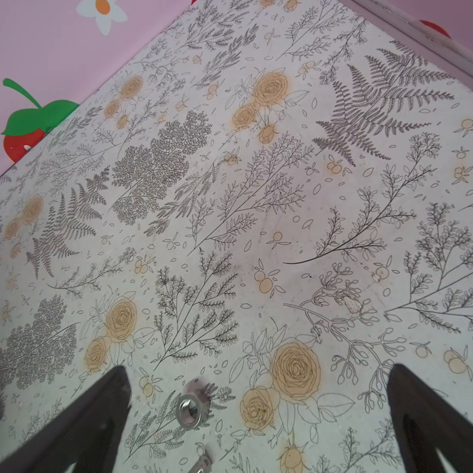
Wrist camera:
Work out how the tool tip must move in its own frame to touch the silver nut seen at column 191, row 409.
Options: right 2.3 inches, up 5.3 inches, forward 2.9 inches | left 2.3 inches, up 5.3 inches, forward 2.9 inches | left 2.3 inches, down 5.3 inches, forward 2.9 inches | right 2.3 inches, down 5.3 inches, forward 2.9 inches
left 2.3 inches, down 5.3 inches, forward 2.9 inches
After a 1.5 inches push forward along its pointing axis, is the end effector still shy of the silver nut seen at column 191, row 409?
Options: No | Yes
Yes
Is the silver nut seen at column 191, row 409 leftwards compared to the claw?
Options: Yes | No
Yes
